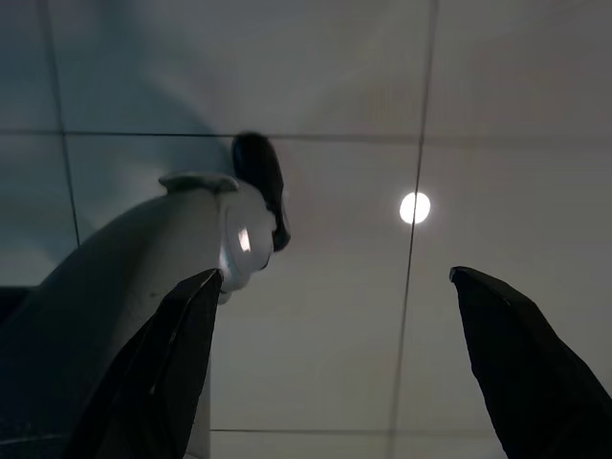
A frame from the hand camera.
Out of point (190, 105) and point (393, 402), closest to the camera is point (190, 105).
Looking through the camera, point (177, 355) is about 3 inches away.
In this image, the depth of point (337, 154) is roughly 24 inches.
